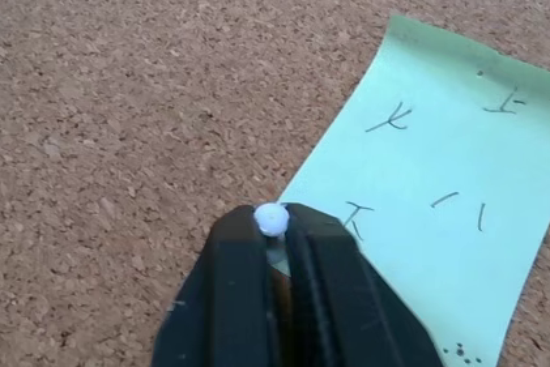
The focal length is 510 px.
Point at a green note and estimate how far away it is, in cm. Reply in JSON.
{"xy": [450, 154], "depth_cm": 11.9}
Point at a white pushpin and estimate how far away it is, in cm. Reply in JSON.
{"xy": [272, 214], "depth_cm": 9.4}
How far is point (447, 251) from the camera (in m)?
0.105
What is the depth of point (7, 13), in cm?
14.0
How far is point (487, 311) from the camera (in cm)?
9.8
